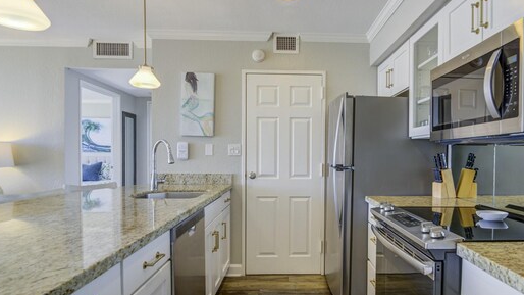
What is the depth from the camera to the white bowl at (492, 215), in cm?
135.4
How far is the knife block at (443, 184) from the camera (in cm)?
202.9
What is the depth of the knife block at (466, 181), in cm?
200.0
